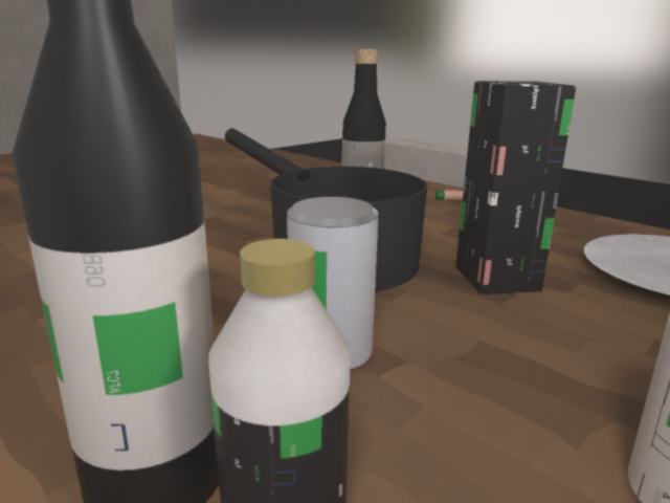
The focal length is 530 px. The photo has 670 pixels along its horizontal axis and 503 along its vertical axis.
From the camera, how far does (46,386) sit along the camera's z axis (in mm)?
378

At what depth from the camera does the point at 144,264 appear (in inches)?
8.65

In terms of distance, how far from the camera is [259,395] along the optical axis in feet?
0.660

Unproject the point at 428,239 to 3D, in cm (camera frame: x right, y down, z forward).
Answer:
(12.2, -1.6, 68.7)

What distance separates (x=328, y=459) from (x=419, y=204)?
353 mm

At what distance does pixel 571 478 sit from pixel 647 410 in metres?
0.060

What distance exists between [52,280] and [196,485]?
13.0 centimetres

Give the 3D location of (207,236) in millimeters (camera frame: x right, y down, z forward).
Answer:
(-166, -20, 687)

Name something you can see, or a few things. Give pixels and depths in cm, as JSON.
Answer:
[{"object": "can", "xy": [342, 263], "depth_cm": 36.2}, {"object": "box", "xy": [512, 182], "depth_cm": 49.2}, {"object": "bottle", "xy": [281, 385], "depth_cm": 20.1}]

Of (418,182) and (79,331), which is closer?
(79,331)

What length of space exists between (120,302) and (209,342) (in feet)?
0.190

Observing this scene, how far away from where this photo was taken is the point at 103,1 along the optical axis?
0.202 metres

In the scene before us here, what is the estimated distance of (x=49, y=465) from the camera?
0.306 meters

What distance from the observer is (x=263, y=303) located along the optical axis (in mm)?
206

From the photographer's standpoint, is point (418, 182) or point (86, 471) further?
point (418, 182)

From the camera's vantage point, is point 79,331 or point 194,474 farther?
point 194,474

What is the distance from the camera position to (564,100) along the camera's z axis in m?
0.470

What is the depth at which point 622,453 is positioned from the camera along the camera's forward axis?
32.1 centimetres
